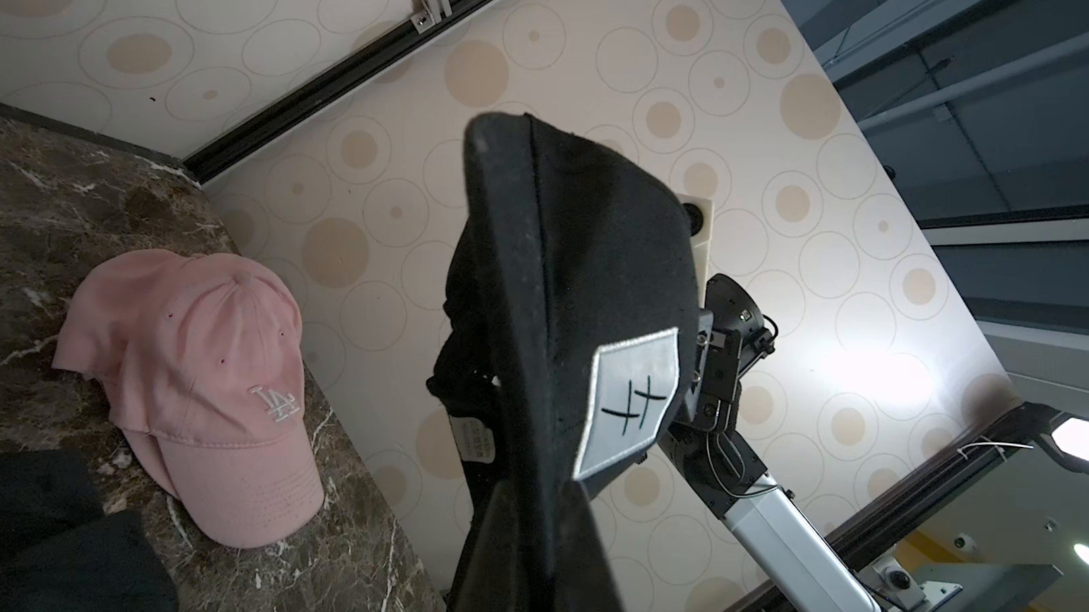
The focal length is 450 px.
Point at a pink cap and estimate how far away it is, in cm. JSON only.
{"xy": [180, 327], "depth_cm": 36.2}
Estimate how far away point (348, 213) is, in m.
0.726
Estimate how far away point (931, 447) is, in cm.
74.1
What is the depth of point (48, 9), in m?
0.403
